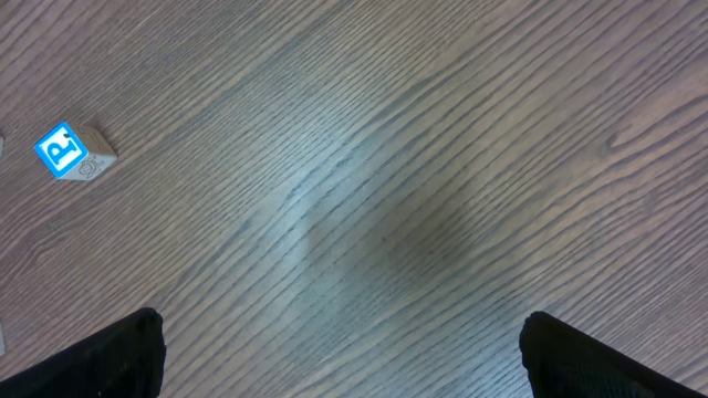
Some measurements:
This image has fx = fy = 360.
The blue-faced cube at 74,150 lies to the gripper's left.
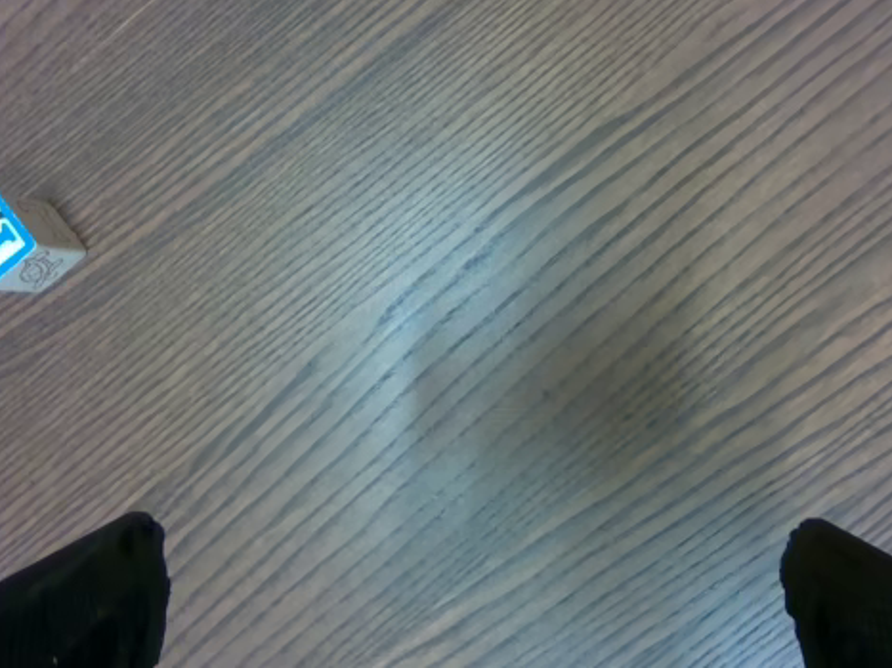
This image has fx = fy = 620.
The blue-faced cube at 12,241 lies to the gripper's left.
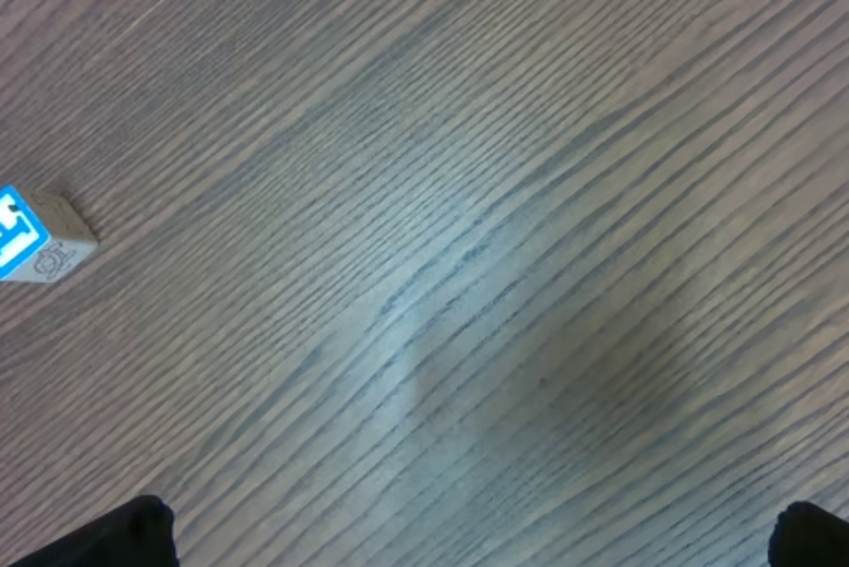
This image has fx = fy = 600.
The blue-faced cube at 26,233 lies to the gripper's left.
